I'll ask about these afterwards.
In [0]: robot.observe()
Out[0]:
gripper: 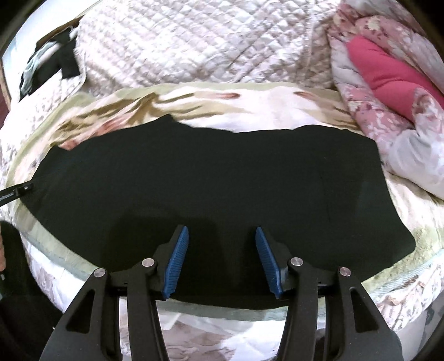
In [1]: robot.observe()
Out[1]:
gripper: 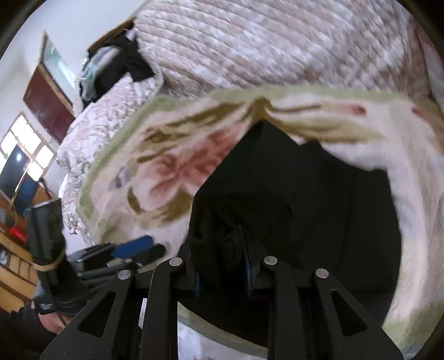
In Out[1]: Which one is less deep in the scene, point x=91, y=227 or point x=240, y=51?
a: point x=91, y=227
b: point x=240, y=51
a: point x=91, y=227
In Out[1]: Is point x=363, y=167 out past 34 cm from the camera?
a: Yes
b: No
b: No
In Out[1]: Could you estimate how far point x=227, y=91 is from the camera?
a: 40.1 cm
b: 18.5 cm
a: 40.1 cm
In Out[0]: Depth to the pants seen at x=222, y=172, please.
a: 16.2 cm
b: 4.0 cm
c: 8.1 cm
a: 16.2 cm
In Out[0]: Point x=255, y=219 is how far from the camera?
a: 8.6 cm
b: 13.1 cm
b: 13.1 cm
